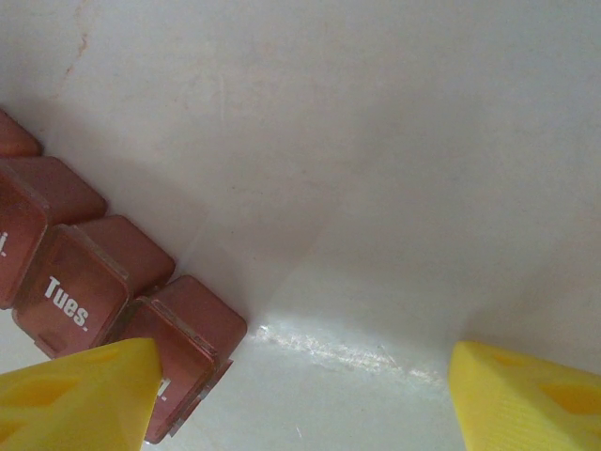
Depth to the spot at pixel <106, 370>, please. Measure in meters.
0.073
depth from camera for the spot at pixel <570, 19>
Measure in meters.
0.072
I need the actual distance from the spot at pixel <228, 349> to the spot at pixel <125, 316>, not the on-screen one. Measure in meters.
0.027
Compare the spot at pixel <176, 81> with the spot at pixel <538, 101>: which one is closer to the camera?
spot at pixel <538, 101>
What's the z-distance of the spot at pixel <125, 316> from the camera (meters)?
0.092
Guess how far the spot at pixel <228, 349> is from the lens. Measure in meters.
0.097
